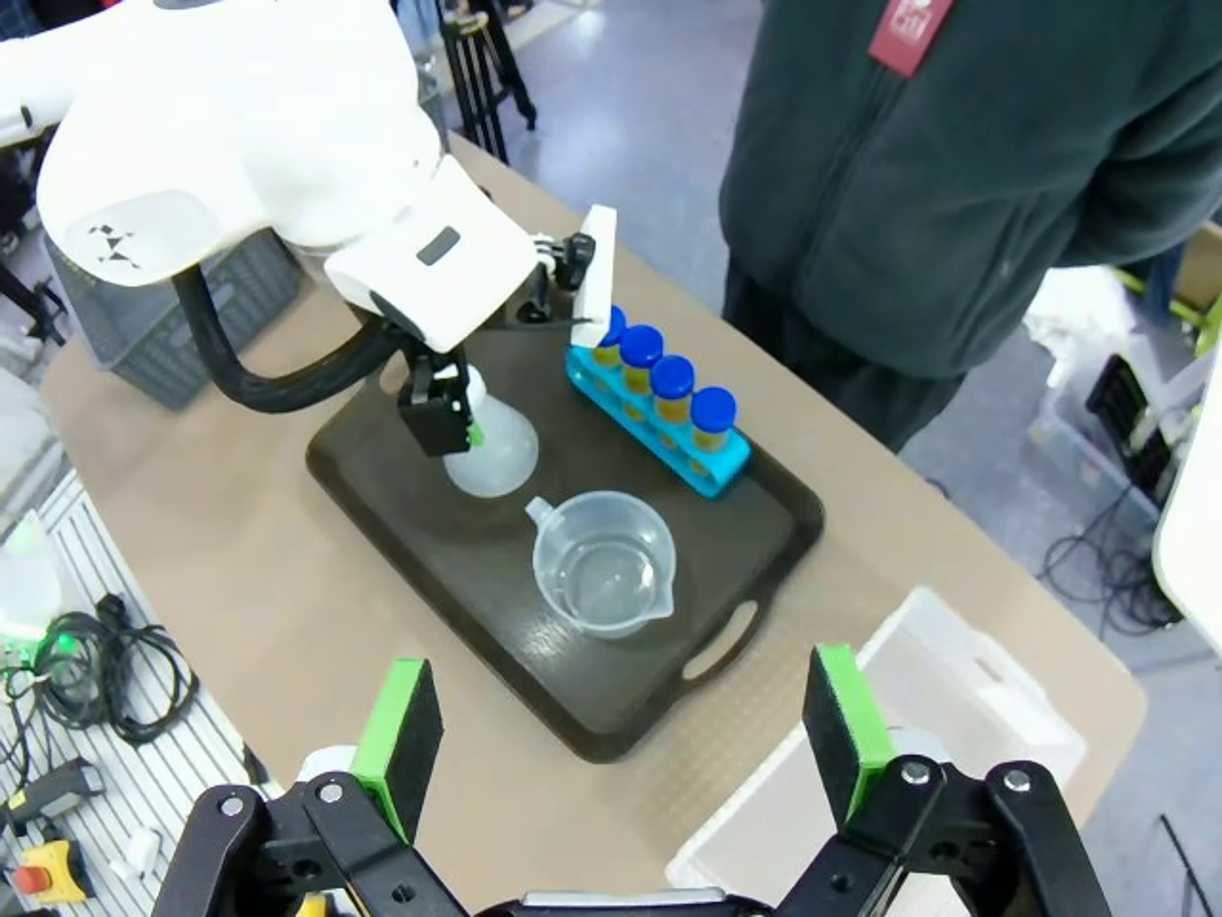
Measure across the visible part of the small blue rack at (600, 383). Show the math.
Real span ≈ 17.8 cm
Edges: (565, 360), (737, 475)
Span in the image = √((737 - 565)² + (475 - 360)²) = 207 px
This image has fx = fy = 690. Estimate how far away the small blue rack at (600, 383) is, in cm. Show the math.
Distance = focal length × real span / span in the image = 690 × 17.8 / 207 = 59.3 cm
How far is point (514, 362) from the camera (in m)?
0.642
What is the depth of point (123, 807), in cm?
62.8
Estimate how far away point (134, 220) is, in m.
0.213
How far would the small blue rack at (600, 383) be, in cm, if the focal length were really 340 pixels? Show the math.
Distance = focal length × real span / span in the image = 340 × 17.8 / 207 = 29.2 cm
